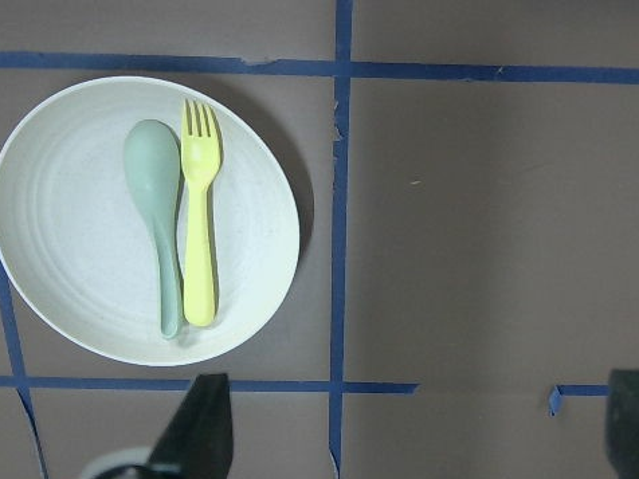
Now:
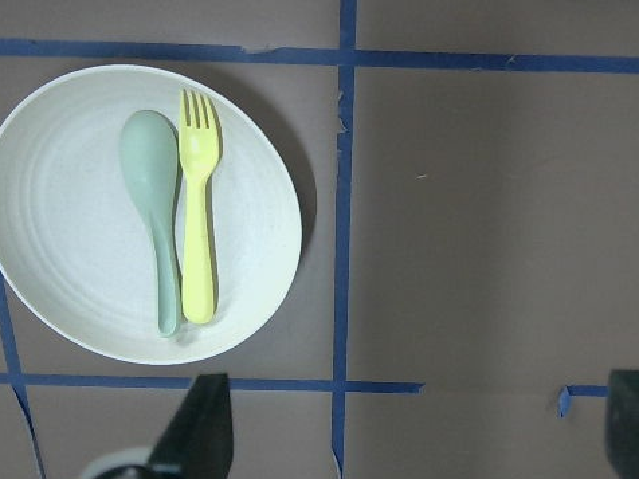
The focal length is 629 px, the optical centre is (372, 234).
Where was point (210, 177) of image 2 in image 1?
[211, 184]
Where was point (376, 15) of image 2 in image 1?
[370, 28]
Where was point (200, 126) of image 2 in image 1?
[202, 135]
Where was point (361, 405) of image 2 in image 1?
[358, 406]
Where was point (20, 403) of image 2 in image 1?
[24, 405]
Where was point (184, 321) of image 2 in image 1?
[185, 324]
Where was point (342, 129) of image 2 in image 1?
[339, 137]
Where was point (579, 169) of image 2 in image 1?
[566, 175]
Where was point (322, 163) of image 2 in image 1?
[319, 170]
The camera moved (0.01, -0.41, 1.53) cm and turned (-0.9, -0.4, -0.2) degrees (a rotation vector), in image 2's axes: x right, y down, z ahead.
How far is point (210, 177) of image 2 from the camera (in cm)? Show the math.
In image 1: (211, 184)
Lens distortion: small
Without the rotation = (211, 184) rotated by (0.9, 0.4, 0.2) degrees = (216, 174)
Disparity in x = 216 - 210 = 6 px, too small to triangulate
Depth ~ 40.8 cm
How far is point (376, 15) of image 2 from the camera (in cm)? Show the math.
In image 1: (370, 28)
Lens distortion: small
Without the rotation = (370, 28) rotated by (0.9, 0.4, 0.2) degrees = (375, 17)
Disparity in y = 17 - 15 = 2 px, too small to triangulate
Depth ~ 37.2 cm
